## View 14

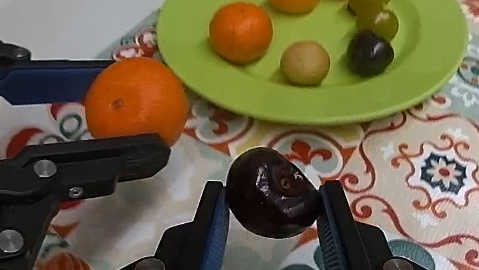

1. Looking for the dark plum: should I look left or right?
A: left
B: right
B
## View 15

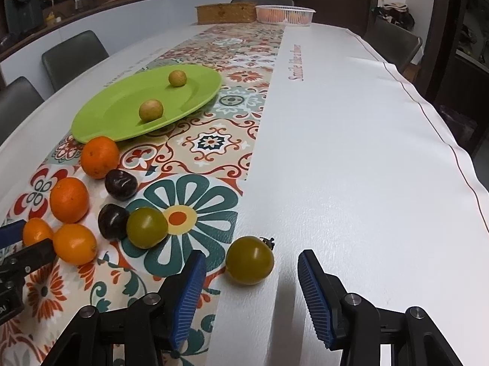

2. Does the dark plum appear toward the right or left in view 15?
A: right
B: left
B
